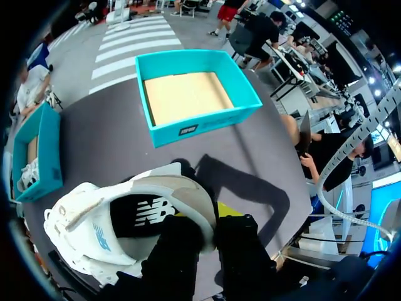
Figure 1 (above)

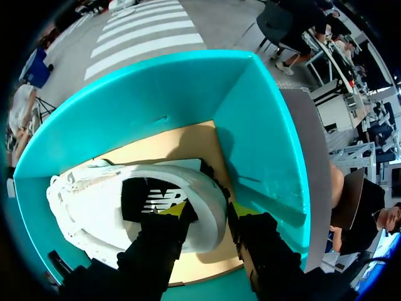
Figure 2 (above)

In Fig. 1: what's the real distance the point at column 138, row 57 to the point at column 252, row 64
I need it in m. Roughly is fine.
Best guess: 2.48 m.
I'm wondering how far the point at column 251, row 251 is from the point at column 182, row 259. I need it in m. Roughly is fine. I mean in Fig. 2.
It's about 0.18 m.
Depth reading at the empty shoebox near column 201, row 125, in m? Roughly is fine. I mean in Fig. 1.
0.38 m.
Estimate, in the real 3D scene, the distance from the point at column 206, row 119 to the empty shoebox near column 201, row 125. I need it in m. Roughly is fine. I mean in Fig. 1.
I'd say 0.04 m.
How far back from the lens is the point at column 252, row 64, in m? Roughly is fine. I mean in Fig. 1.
I'd say 2.02 m.
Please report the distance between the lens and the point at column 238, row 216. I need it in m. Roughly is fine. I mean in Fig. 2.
Roughly 0.09 m.
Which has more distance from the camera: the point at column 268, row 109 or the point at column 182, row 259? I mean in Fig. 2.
The point at column 182, row 259.
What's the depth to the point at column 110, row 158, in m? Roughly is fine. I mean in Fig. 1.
It's about 0.34 m away.
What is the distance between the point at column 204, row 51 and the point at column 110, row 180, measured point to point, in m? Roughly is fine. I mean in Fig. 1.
My estimate is 0.57 m.
